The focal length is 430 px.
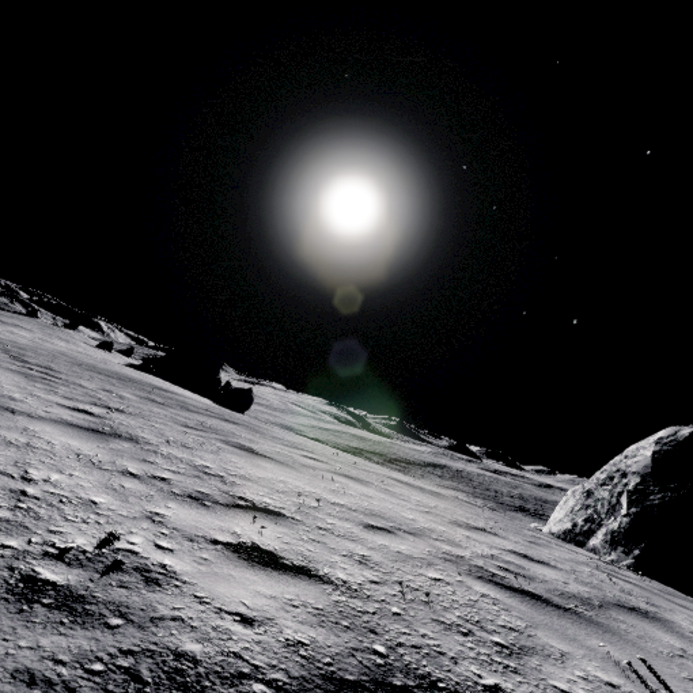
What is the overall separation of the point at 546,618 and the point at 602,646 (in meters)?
0.41

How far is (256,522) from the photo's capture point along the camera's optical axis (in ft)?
10.8

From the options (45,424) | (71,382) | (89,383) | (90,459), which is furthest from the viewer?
(89,383)

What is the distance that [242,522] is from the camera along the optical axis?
318 centimetres

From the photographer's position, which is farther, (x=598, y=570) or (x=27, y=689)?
(x=598, y=570)

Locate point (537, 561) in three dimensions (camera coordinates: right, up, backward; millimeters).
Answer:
(2311, -2601, -5380)

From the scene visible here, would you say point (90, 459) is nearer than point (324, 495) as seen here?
Yes

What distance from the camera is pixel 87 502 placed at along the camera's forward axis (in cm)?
261

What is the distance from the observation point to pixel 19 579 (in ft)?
5.41

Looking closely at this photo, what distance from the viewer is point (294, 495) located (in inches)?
184

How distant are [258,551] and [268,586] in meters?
0.47

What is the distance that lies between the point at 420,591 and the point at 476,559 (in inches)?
70.5

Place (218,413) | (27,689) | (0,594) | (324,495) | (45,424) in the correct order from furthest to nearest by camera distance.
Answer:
(218,413), (324,495), (45,424), (0,594), (27,689)

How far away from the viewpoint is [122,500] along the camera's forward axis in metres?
2.83

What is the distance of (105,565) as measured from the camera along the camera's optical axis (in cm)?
195

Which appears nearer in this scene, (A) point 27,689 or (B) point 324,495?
(A) point 27,689

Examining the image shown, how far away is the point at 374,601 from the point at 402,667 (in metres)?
0.61

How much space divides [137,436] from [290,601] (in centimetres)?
359

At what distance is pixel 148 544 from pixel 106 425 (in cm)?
331

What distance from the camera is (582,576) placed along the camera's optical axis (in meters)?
5.36

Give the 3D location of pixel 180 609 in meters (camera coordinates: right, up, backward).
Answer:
(-0.67, -1.05, -1.80)

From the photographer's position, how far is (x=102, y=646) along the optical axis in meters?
1.44

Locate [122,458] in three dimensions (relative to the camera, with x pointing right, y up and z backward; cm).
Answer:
(-196, -99, -389)
